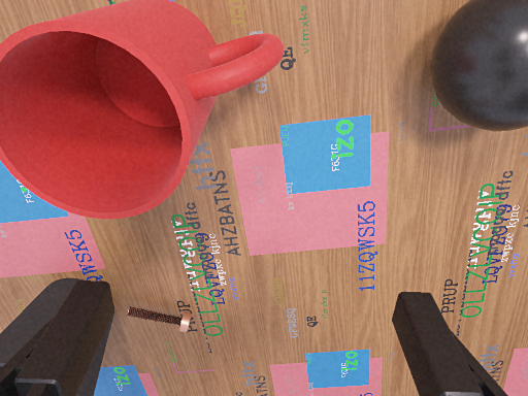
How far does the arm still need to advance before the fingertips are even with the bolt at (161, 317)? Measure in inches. I'd say 6.0 in.
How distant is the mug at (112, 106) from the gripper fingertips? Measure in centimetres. It's 17.2 cm.
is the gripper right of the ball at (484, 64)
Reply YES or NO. NO
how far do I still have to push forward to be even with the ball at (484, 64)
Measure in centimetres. About 9.5 cm.
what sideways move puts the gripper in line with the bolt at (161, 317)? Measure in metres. Approximately 0.079 m left.
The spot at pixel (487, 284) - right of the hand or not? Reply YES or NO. YES
